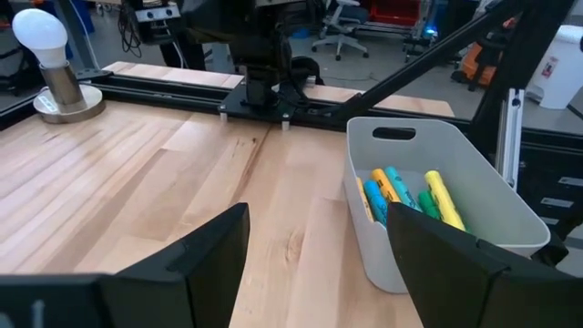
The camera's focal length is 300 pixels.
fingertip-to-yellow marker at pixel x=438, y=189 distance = 10.9 inches
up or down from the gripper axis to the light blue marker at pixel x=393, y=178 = down
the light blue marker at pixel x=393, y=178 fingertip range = 11.4 inches
